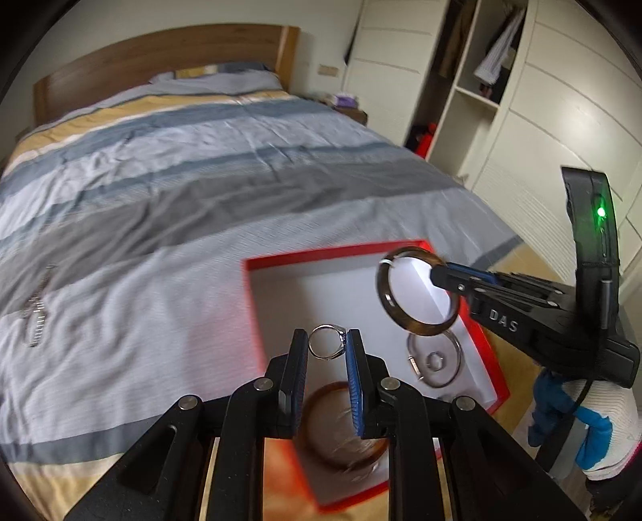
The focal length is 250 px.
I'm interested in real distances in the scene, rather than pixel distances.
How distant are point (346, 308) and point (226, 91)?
1.309 m

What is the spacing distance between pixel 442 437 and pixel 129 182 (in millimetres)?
525

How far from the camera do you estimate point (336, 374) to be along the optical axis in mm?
193

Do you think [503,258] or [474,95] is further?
[474,95]

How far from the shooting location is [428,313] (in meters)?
0.254

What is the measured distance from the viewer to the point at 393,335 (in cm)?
22.8

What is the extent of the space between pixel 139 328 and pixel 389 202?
386mm

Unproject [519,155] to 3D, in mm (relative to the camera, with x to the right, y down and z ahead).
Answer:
(888, -543, 786)

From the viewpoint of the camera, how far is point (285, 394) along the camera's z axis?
0.228 feet

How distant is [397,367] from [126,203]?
1.420 feet

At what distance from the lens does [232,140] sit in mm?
489

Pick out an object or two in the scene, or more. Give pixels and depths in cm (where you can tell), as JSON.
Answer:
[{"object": "metal watchband", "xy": [38, 309]}, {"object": "small ring", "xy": [434, 360]}, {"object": "red box", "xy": [257, 273], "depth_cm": 21.4}]

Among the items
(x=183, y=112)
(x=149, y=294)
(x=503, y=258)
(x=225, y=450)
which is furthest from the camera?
(x=183, y=112)

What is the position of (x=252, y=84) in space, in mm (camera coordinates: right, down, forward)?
(-398, -1014, 1001)

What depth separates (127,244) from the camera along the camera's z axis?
23.1 centimetres

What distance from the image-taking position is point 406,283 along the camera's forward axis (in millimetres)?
273

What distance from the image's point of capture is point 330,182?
1.311 ft

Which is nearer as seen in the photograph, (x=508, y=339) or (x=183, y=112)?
(x=508, y=339)
